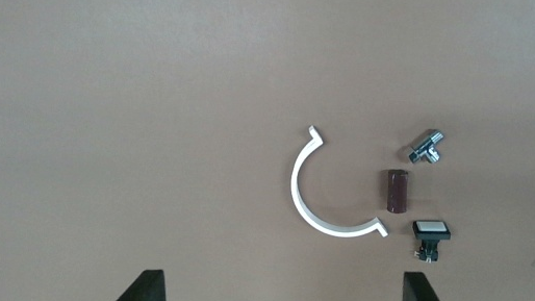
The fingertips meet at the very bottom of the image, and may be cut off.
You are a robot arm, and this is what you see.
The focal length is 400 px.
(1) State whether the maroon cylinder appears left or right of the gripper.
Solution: right
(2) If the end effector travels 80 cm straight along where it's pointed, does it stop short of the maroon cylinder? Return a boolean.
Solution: false
